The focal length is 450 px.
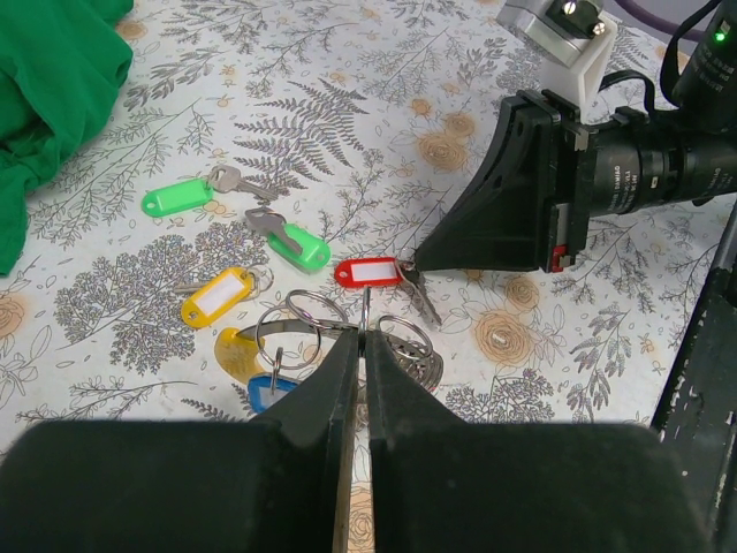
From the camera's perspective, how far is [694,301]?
0.343 m

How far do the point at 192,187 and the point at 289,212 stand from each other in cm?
6.9

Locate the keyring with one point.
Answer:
[365,308]

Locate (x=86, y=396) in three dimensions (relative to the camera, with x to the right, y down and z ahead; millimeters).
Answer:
(-154, 62, 240)

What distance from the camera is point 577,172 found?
0.239 meters

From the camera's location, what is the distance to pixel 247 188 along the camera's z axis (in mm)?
325

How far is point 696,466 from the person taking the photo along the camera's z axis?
0.276 m

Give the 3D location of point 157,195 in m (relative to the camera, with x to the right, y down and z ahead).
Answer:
(-0.148, -0.060, 0.308)

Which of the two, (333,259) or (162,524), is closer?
(162,524)

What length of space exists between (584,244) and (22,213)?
1.138 feet

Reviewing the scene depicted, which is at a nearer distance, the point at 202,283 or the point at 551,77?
the point at 551,77

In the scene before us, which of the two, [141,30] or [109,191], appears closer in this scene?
[109,191]

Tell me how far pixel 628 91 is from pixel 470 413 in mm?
407

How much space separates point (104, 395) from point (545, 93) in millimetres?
297

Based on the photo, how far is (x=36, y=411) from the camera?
0.233 meters

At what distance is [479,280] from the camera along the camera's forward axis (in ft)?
1.051

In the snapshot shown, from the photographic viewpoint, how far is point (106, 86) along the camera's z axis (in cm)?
30.8

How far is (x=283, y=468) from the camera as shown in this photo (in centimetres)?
4.0
